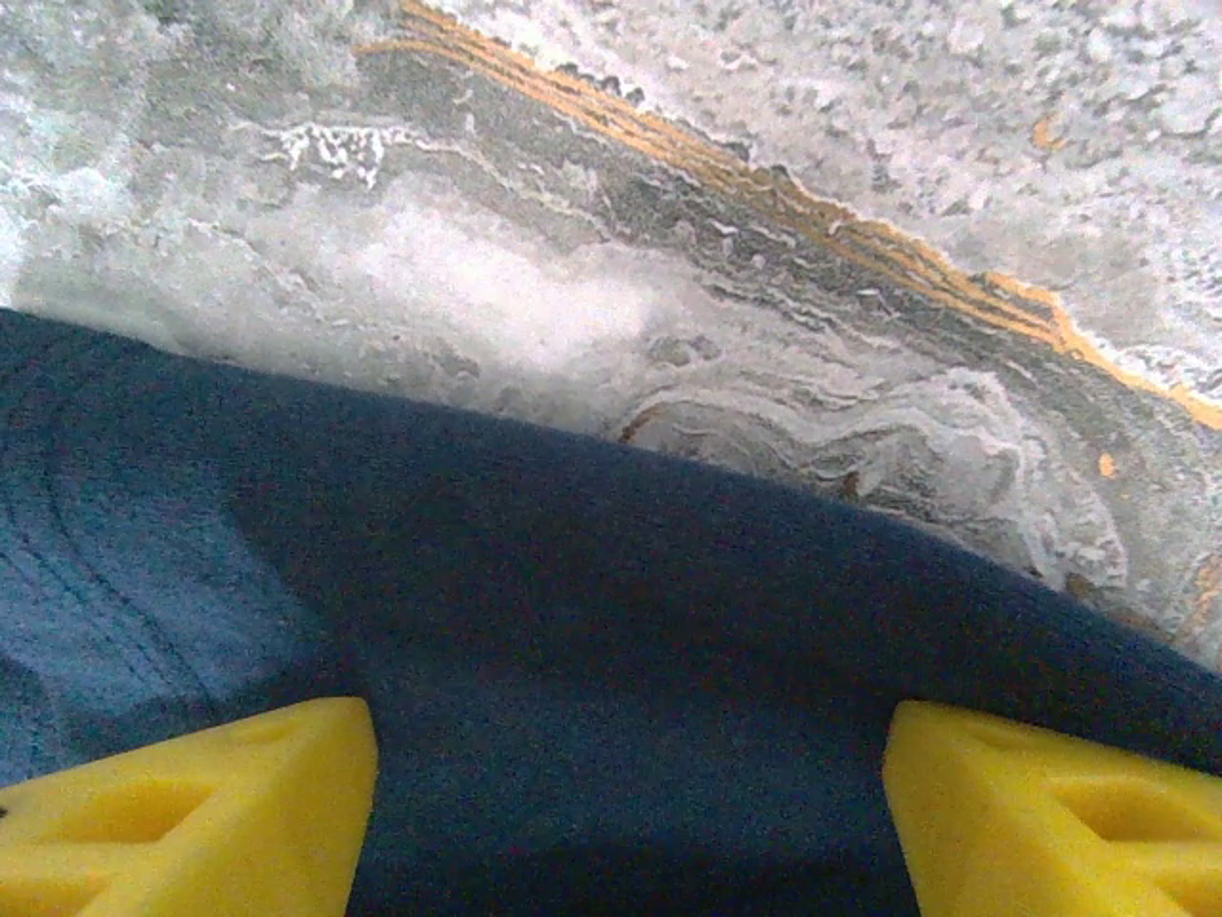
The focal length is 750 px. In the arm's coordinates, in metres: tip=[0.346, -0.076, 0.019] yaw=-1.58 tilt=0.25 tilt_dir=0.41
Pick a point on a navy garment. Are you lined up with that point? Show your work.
Navy garment: at (634, 663)
Where the gripper would land: (630, 741)
Error right in the image ≈ 0.001 m
Error up in the image ≈ 0.011 m
Image right, in the arm's axes = (cos(yaw), sin(yaw)) = (cos(-1.58), sin(-1.58)) = (-0.009, -1.000)
Image up, in the arm's axes = (-sin(yaw), cos(yaw)) = (1.000, -0.009)
Move = error right × image right + error up × image up = 0.001 × (-0.009, -1.000) + 0.011 × (1.000, -0.009) = (0.011, -0.001) m
Goal = tip + move = (0.346, -0.076) + (0.011, -0.001) = (0.357, -0.077) m
Length of the move = √(0.011² + (-0.001)²) = 0.011 m
Lined up (within 0.02 m)? 0.011 < 0.02, so yes
